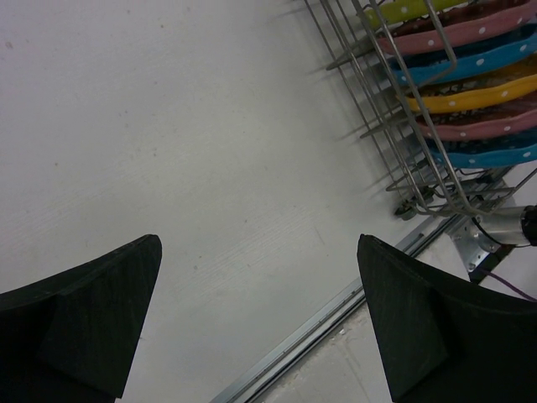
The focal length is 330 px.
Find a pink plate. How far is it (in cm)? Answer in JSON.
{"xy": [474, 23], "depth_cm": 35.9}
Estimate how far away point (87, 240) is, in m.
0.35
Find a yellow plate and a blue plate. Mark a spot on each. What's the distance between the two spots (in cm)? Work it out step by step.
Yellow plate: at (513, 81), depth ~ 37.1 cm
Blue plate: at (509, 150), depth ~ 38.8 cm
Offset across the image ~ 7.6 cm
Depth offset = 38.8 - 37.1 = 1.7 cm
Total distance = sqrt(offset across the image**2 + depth offset**2) = sqrt(7.6**2 + 1.7**2) = 7.8 cm
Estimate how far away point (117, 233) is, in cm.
36.1
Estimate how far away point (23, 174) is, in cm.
33.1
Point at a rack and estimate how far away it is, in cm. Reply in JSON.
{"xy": [349, 24], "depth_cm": 52.5}
